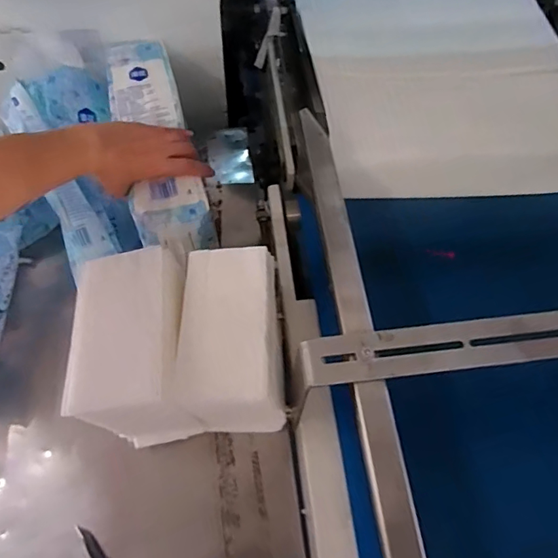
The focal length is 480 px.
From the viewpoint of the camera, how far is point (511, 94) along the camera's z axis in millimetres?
654

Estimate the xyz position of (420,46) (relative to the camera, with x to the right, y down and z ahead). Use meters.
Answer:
(0.218, -0.357, 0.709)

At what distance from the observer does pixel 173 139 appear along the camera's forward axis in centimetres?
56.4

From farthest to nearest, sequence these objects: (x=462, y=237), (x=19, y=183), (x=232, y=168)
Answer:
1. (x=232, y=168)
2. (x=462, y=237)
3. (x=19, y=183)

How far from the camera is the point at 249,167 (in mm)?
779

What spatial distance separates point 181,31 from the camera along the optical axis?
0.685 metres

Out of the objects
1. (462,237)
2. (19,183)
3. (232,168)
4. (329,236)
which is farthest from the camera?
(232,168)

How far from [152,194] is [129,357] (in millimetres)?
203

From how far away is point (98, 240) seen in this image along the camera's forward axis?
605 millimetres

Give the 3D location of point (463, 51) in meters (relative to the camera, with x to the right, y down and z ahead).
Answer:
(0.281, -0.348, 0.704)

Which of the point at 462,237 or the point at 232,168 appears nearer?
the point at 462,237

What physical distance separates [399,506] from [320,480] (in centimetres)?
21.4

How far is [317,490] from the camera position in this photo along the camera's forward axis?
577mm

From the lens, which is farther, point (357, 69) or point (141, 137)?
point (357, 69)

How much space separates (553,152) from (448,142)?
0.130m

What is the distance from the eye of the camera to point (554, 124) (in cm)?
61.4

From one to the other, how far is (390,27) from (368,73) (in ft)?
0.398

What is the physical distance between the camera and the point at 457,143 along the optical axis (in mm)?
609

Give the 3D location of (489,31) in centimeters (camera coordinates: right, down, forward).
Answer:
(33.0, -38.9, 72.0)

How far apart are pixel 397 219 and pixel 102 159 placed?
38.5cm

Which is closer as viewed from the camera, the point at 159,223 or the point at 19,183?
the point at 19,183

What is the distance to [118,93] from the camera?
0.640 metres

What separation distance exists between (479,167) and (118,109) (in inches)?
19.26
